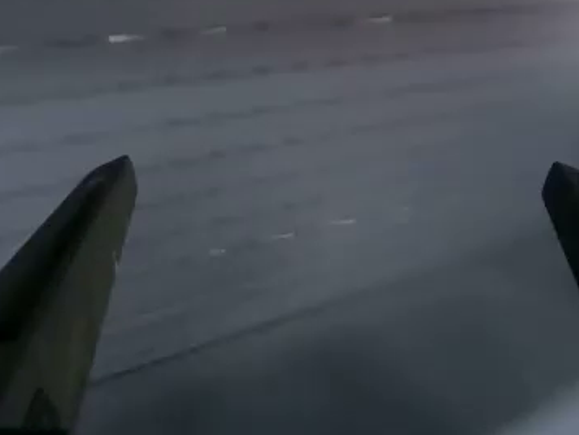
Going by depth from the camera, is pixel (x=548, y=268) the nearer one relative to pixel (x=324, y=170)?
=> No
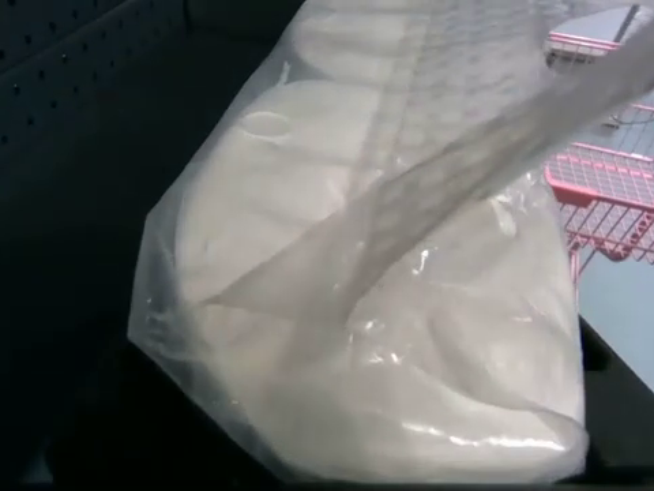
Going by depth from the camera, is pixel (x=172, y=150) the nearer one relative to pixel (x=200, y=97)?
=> Yes
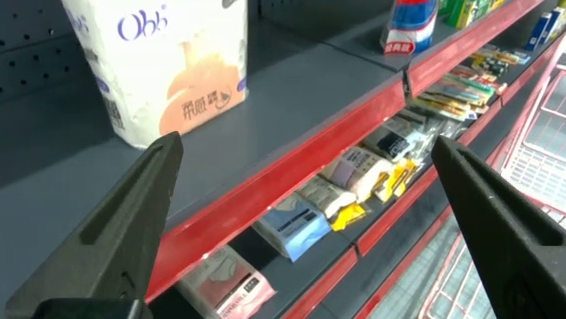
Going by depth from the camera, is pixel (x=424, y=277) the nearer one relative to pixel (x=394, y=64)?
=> No
